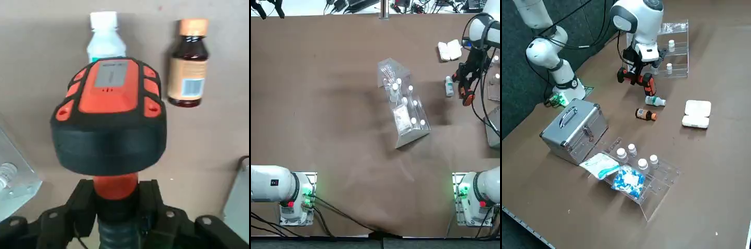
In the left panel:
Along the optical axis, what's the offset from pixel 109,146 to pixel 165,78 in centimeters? 18.7 cm.
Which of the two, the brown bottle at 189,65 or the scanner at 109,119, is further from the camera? The brown bottle, by depth.
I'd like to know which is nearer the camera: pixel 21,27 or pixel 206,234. The closer one is pixel 206,234.
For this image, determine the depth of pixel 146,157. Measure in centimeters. That's 8.8 cm.
